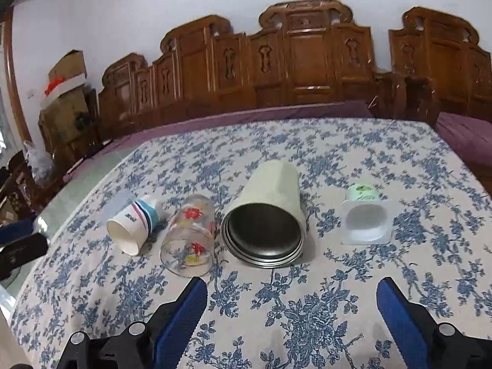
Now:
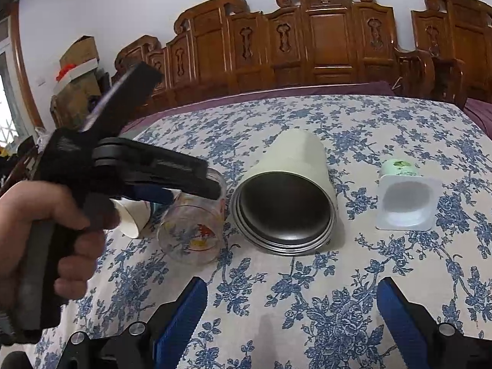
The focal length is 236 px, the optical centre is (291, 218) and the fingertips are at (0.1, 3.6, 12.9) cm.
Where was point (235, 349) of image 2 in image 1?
[228, 344]
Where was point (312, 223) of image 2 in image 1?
[287, 242]
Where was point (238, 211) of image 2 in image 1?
[227, 233]
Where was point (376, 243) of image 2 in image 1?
[341, 256]
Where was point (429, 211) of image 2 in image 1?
[386, 228]
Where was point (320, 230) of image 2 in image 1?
[294, 247]
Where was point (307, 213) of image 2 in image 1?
[282, 233]
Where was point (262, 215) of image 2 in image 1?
[246, 236]
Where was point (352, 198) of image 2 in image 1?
[322, 218]
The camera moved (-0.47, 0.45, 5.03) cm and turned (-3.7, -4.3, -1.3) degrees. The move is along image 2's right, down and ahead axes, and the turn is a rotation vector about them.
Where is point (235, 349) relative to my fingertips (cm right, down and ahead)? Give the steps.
Same point in image 1: (228, 344)
Lens distortion: large, but it mostly cancels out here
Without the rotation = (228, 344) rotated by (3.7, 4.3, 1.3) degrees = (246, 322)
Disparity in y = 322 - 349 = -27 px
Pixels from centre = 322 - 218 = 104 px
Depth = (focal length * move down - pixels from centre * move ahead) / disparity = (236 * 0.45 - 104 * 5.03) / (-27) = (106.2 - 523.12) / (-27) = -416.92 / (-27) = 15.4 cm
Right of the camera ~ -4.3 cm
Down from the camera ~ 9.9 cm
From the fingertips = (right, down, depth) - fingertips = (-4.3, 9.9, 15.4) - (0.1, 3.6, 12.9) = (-4.4, 6.3, 2.5) cm
Between the fingers? no
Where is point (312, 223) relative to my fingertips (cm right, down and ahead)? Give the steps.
Same point in image 1: (287, 242)
Lens distortion: small
Without the rotation = (287, 242) rotated by (3.7, 4.3, 1.3) degrees = (304, 227)
Disparity in x = 304 - 312 = -8 px, too small to triangulate
Depth ~ 22.6 cm
Right of the camera = (x - centre x) * depth / focal length = (312 - 291) * 22.6 / 236 = 2.0 cm
Down from the camera = (y - centre y) * depth / focal length = (223 - 218) * 22.6 / 236 = 0.5 cm
From the fingertips = (right, down, depth) - fingertips = (2.0, 0.5, 22.6) - (0.1, 3.6, 12.9) = (1.9, -3.1, 9.7) cm
Between the fingers? no
